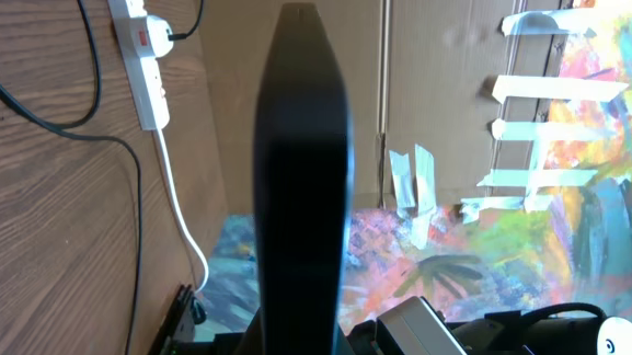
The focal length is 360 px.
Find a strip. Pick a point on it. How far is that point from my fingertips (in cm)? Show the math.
Where the fingertips would meet: at (297, 323), depth ≈ 9.5 cm
Strip: at (513, 86), depth ≈ 88.6 cm
Ahead = object depth − fingertip depth = 88.6 − 9.5 = 79.1 cm
Right of the fingertips ≈ 53.3 cm
Down from the fingertips ≈ -31.5 cm
Straight-line distance = √(ahead² + right² + down²) = √(79.1² + 53.3² + (-31.5)²) = 100.4 cm
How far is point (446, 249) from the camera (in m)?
1.095
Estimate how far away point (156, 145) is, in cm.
56.5
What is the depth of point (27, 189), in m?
0.306
